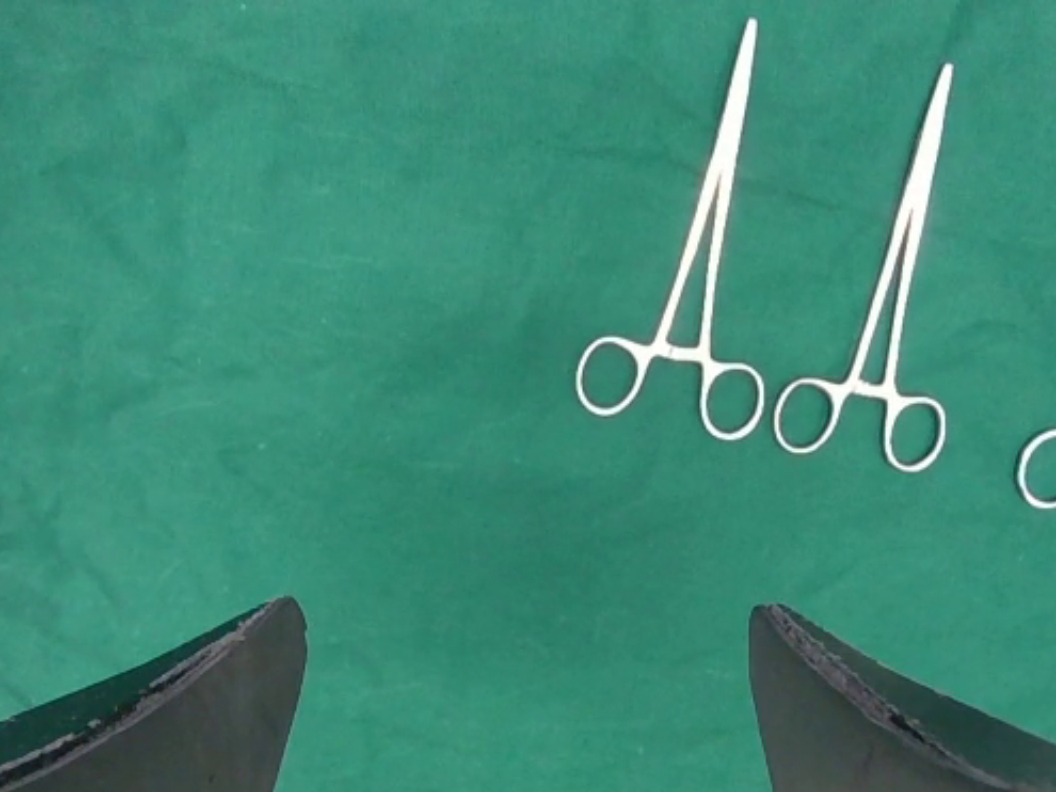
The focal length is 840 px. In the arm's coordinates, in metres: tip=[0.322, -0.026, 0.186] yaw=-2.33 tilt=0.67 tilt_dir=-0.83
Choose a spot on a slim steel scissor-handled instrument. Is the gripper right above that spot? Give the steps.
Slim steel scissor-handled instrument: pixel (715, 197)
Going straight down, the gripper lands at: (524, 470)
Gap right in the picture: about 0.067 m
Gap up in the picture: about 0.098 m
Picture right, in the arm's axes = (cos(yaw), sin(yaw)) = (cos(-2.33), sin(-2.33)) = (-0.688, -0.725)
Picture up, in the arm's axes = (-sin(yaw), cos(yaw)) = (0.725, -0.688)
Move = gap right * picture right + gap up * picture up = 0.067 * (-0.688, -0.725) + 0.098 * (0.725, -0.688) = (0.025, -0.116) m
New position = tip + move = (0.322, -0.026) + (0.025, -0.116) = (0.347, -0.142) m
Length of the move = sqrt(0.025^2 + (-0.116)^2) = 0.119 m
Lined up (within 0.02 m)? 0.119 >= 0.02, so no
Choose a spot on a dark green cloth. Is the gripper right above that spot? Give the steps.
Dark green cloth: pixel (250, 282)
Going straight down, the gripper lands at: (524, 470)
Gap right in the picture: about -0.097 m
Gap up in the picture: about 0.067 m
Picture right, in the arm's axes = (cos(yaw), sin(yaw)) = (cos(-2.33), sin(-2.33)) = (-0.688, -0.725)
Picture up, in the arm's axes = (-sin(yaw), cos(yaw)) = (0.725, -0.688)
Move = gap right * picture right + gap up * picture up = -0.097 * (-0.688, -0.725) + 0.067 * (0.725, -0.688) = (0.115, 0.024) m
New position = tip + move = (0.322, -0.026) + (0.115, 0.024) = (0.437, -0.002) m
Length of the move = sqrt(0.115^2 + 0.024^2) = 0.117 m
Lined up (within 0.02 m)? 0.117 >= 0.02, so no
